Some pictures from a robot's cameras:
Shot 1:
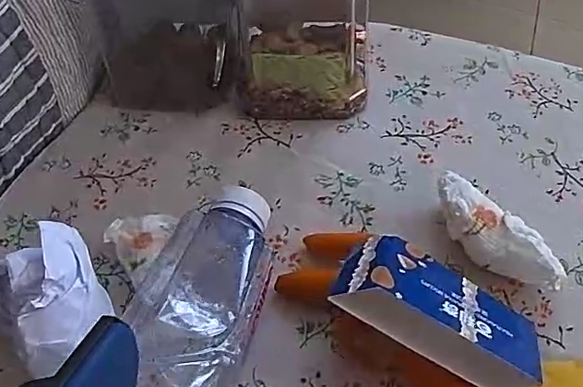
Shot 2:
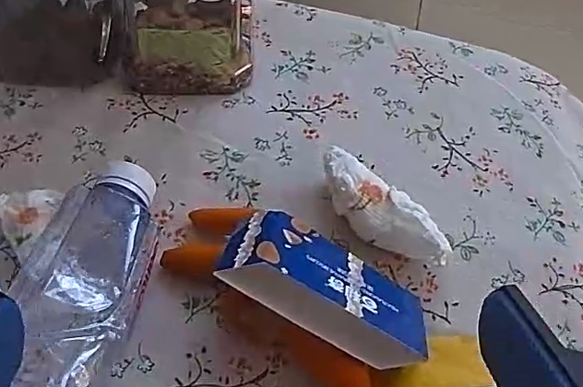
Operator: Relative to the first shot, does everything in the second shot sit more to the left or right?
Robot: left
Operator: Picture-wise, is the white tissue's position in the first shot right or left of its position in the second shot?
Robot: right
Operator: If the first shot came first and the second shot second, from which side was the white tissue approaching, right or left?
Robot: right
